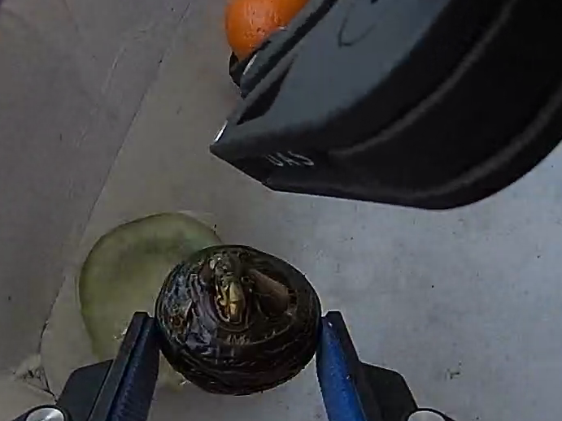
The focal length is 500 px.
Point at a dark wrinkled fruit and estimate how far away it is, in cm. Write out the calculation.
Position in the image: (238, 316)
Edges: (155, 308), (317, 332)
Size in pixels = √((317 - 155)² + (332 - 308)²) = 164 px
Actual size ≈ 3.9 cm
Distance from the camera = focal length × actual size / size in pixels = 500 × 3.9 / 164 = 11.9 cm
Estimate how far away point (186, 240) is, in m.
0.174
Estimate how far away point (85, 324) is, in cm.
16.4
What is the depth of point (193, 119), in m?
0.235
